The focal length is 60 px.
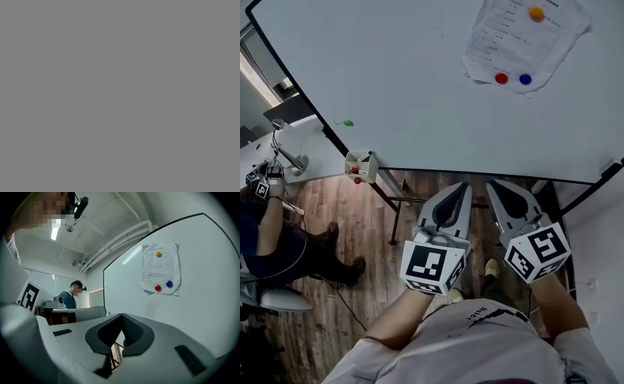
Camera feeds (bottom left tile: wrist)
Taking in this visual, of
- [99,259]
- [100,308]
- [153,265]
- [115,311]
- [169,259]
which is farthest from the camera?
[99,259]

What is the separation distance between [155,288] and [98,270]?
250.8 cm

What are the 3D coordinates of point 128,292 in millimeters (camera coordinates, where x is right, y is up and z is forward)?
(52, -35, 405)

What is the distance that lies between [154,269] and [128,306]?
287 millimetres

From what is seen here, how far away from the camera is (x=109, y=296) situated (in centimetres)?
58.5

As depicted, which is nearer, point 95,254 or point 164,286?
point 164,286

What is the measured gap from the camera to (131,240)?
4.403 ft

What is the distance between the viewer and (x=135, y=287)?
360 mm

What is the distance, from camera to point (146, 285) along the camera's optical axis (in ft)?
0.996

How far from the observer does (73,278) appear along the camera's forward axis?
233.0 cm

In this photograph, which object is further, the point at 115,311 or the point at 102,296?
the point at 102,296

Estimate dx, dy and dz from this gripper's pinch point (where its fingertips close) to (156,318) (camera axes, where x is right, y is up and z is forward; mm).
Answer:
(191, -108, 139)

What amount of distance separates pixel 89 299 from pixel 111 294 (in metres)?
2.678

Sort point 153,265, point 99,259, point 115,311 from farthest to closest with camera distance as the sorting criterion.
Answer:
1. point 99,259
2. point 115,311
3. point 153,265

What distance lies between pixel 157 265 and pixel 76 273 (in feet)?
11.260

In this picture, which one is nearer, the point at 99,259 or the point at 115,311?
the point at 115,311

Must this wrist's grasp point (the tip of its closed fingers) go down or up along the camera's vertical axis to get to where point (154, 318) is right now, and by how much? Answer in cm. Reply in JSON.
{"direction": "down", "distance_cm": 11.0}

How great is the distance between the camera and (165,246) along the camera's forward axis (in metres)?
0.223

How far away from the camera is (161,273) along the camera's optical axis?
0.248 m

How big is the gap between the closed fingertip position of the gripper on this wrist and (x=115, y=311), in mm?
411

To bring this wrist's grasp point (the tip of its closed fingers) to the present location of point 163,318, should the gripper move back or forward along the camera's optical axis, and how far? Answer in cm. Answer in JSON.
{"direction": "forward", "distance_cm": 11.2}

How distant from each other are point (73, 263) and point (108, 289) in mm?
3151

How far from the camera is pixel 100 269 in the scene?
2.291 meters

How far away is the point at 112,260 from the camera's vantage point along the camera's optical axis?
73.84 inches

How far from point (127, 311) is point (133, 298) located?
0.374ft

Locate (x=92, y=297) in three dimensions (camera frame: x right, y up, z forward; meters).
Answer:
(-1.315, -0.472, 2.484)

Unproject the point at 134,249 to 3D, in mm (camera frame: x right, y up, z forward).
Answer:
(105, 302, 395)
